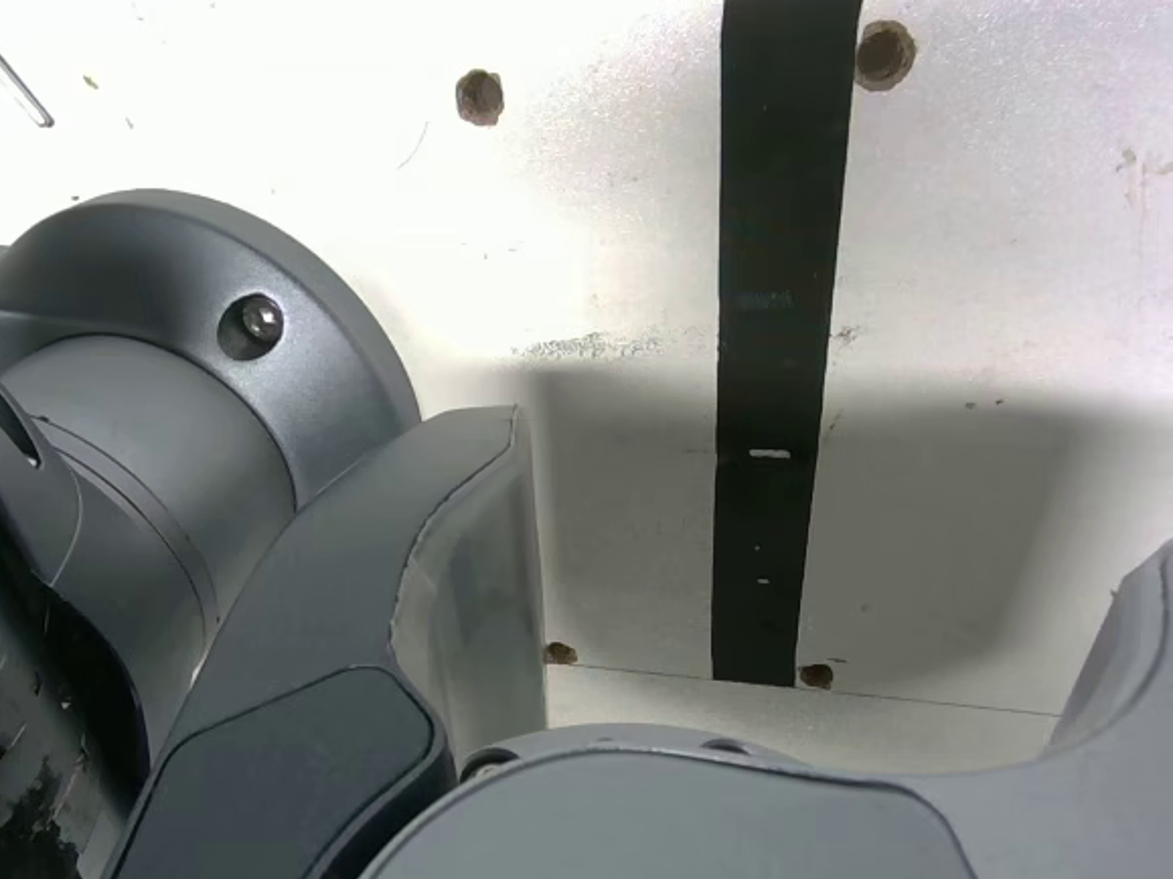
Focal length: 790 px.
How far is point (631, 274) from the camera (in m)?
0.15
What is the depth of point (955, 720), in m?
0.19
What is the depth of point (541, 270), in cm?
15.1
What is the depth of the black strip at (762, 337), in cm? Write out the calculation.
True size ≈ 1.9 cm
Endpoints: (720, 334), (826, 344)
Size in the image = √((826 − 720)² + (344 − 334)²) = 106 px
Depth = focal length × true size ÷ size in the image = 790 × 1.9 ÷ 106 = 14.2 cm
